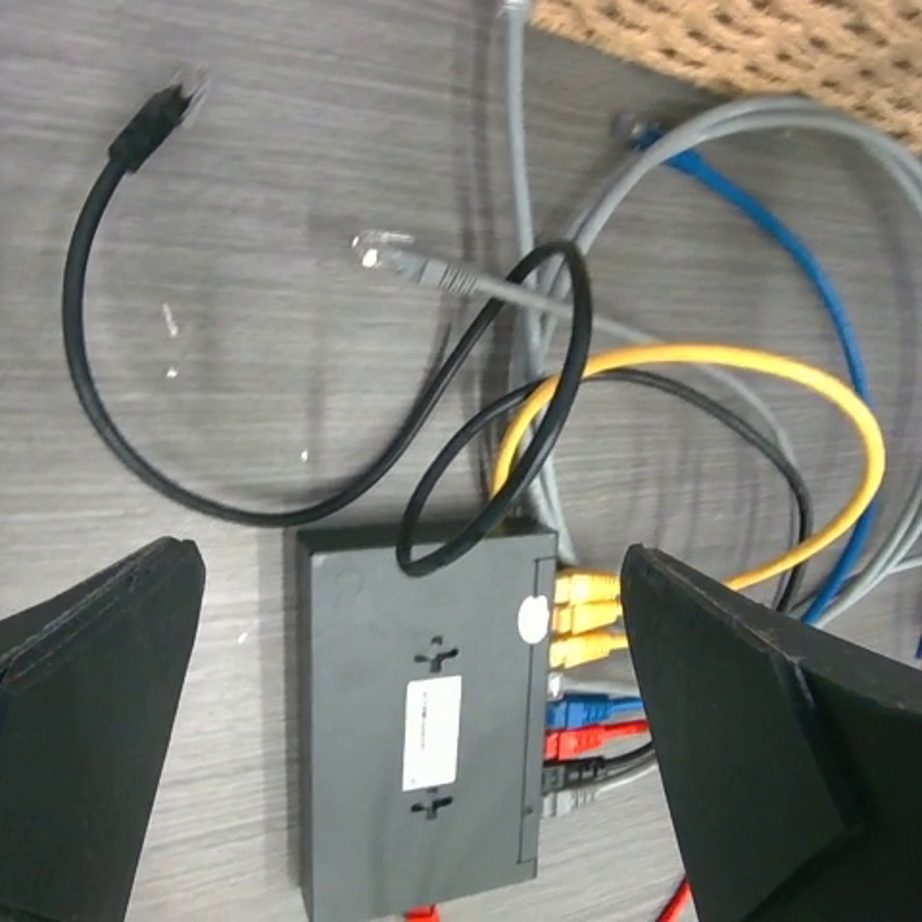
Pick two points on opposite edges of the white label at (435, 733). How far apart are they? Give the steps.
Real size ≈ 2.2 cm
Edges: (404, 732), (458, 734)
Size in the image = sqrt((458 - 404)^2 + (734 - 732)^2) = 54 px
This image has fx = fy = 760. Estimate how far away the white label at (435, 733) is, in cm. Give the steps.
Depth = focal length * real size / size in the image = 760 * 2.2 / 54 = 31.0 cm
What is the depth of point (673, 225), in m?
0.334
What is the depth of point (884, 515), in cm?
43.8
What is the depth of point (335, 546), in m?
0.272
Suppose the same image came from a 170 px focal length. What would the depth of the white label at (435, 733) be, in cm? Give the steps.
Depth = focal length * real size / size in the image = 170 * 2.2 / 54 = 6.9 cm
